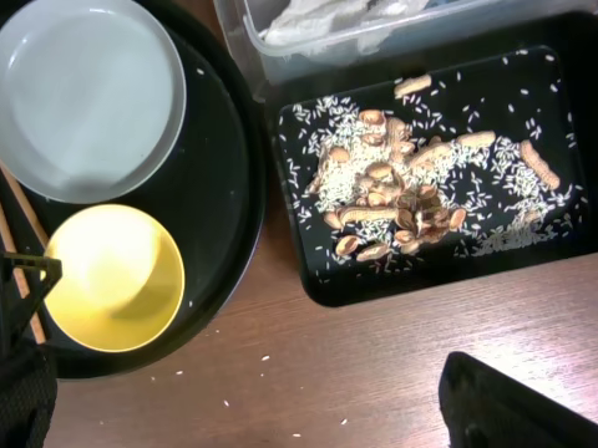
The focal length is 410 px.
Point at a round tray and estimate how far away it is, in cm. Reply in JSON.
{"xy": [203, 194], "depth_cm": 36.6}
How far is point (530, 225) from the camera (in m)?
0.35
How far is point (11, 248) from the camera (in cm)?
37.5
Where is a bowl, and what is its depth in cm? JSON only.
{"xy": [115, 299], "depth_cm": 36.9}
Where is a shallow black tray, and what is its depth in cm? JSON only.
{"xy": [566, 37], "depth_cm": 33.6}
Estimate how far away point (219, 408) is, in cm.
37.3
